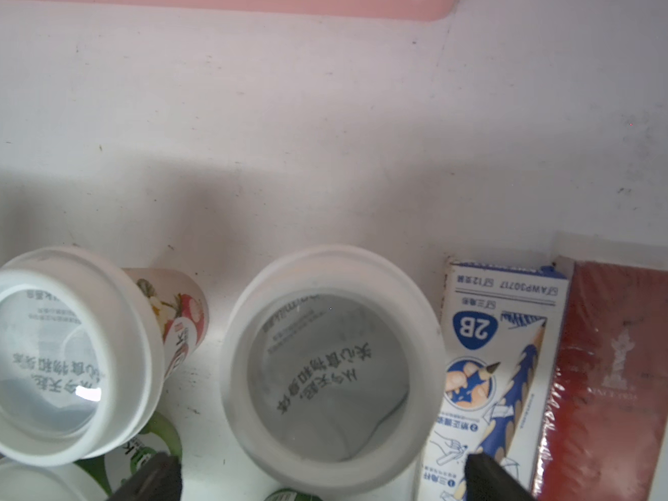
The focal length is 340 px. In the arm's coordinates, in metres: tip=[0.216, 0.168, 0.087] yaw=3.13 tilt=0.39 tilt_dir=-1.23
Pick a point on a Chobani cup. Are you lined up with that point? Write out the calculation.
Chobani cup: pixel (72, 333)
Where the gripper would land: (334, 367)
Error right in the picture ≈ -0.087 m
Error up in the picture ≈ 0.029 m
Picture right, in the arm's axes = (cos(yaw), sin(yaw)) = (cos(3.13), sin(3.13)) = (-1.000, 0.012)
Picture up, in the arm's axes = (-sin(yaw), cos(yaw)) = (-0.012, -1.000)
Move = error right * picture right + error up * picture up = -0.087 * (-1.000, 0.012) + 0.029 * (-0.012, -1.000) = (0.087, -0.030) m
Target = tip + move = (0.216, 0.168) + (0.087, -0.030) = (0.303, 0.138) m
Distance to move = sqrt(0.087^2 + (-0.030)^2) = 0.092 m
Lined up (within 0.02 m)? 0.092 >= 0.02, so no
